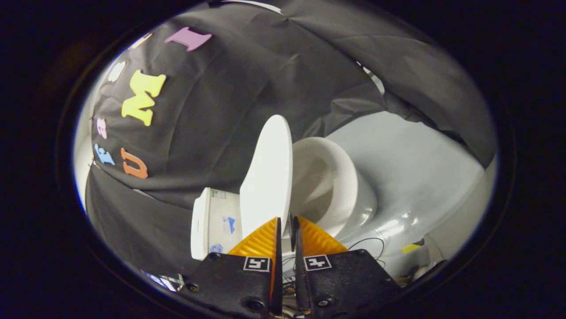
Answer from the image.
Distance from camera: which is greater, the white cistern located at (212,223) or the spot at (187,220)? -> The spot at (187,220).
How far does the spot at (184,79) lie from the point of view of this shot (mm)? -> 501 millimetres.
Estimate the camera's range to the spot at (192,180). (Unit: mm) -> 1099 millimetres.
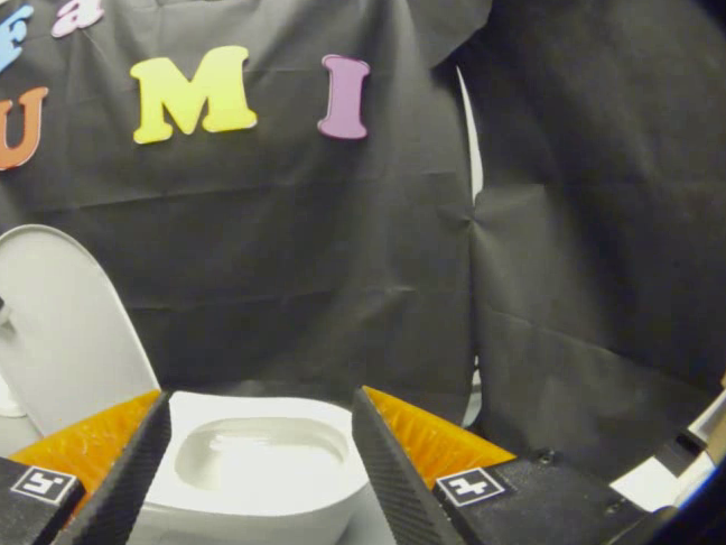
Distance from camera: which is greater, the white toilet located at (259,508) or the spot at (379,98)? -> The spot at (379,98).
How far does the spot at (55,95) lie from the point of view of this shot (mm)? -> 769 millimetres.
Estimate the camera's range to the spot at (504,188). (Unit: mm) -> 884 millimetres.
